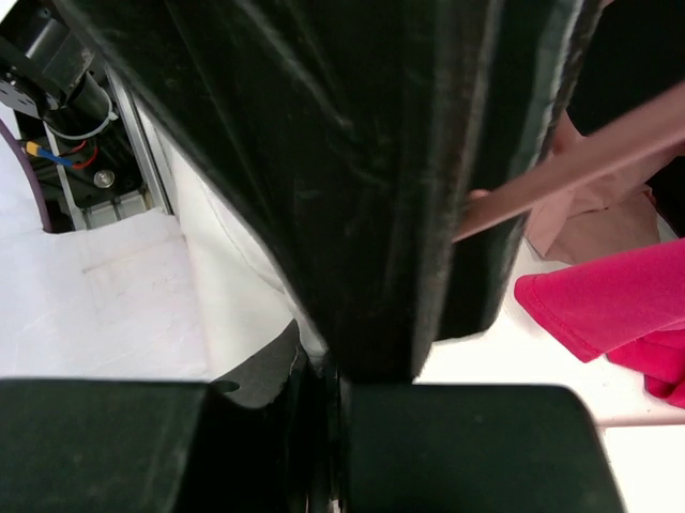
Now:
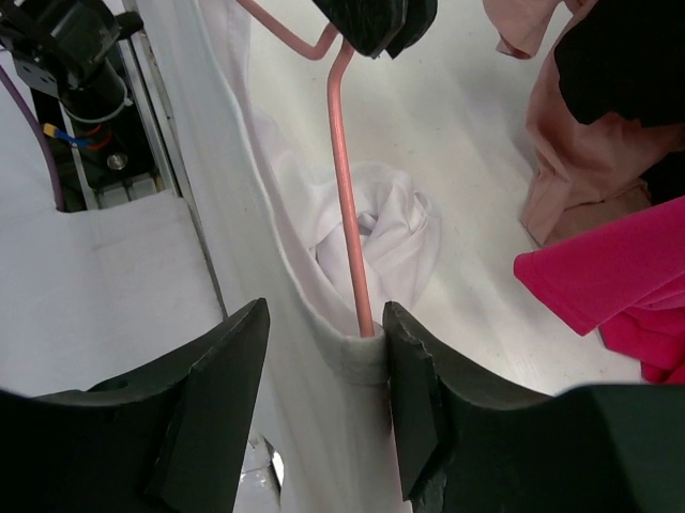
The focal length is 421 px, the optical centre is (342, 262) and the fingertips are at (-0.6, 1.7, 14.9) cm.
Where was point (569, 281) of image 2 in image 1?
[573, 311]
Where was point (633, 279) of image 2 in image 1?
[639, 316]
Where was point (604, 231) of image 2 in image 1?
[609, 265]
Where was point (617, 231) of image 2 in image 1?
[623, 266]
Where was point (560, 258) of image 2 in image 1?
[562, 286]
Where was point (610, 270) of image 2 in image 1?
[615, 305]
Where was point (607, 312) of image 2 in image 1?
[611, 344]
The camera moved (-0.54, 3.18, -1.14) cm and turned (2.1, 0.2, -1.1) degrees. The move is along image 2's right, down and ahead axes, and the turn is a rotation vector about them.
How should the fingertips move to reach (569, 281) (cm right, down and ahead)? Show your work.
In image 1: (573, 311)
Lens distortion: small
Without the rotation = (573, 311) rotated by (-2.1, -0.2, 1.1) degrees = (571, 331)
Parallax in y = 331 - 281 = 50 px
Pixels from centre = 331 - 262 = 69 px
Depth = (focal length * move down - pixels from centre * move ahead) / parallax = (421 * 3.18 - 69 * (-1.14)) / 50 = (1338.78 - (-78.66)) / 50 = 1417.44 / 50 = 28.3 cm
Right of the camera ~ 15.4 cm
Down from the camera ~ 1.3 cm
Offset = (right, down, depth) - fingertips = (15.4, 1.3, 28.3) - (-0.6, 1.7, 14.9) = (16.0, -0.4, 13.4) cm
Would the fingertips close on that exact spot? no
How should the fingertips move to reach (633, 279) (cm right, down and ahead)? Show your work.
In image 1: (639, 316)
Lens distortion: small
Without the rotation = (639, 316) rotated by (-2.1, -0.2, 1.1) degrees = (637, 337)
Parallax in y = 337 - 279 = 58 px
Pixels from centre = 337 - 262 = 75 px
Depth = (focal length * move down - pixels from centre * move ahead) / parallax = (421 * 3.18 - 75 * (-1.14)) / 58 = (1338.78 - (-85.5)) / 58 = 1424.28 / 58 = 24.6 cm
Right of the camera ~ 17.2 cm
Down from the camera ~ 1.0 cm
Offset = (right, down, depth) - fingertips = (17.2, 1.0, 24.6) - (-0.6, 1.7, 14.9) = (17.8, -0.7, 9.7) cm
Would the fingertips close on that exact spot? no
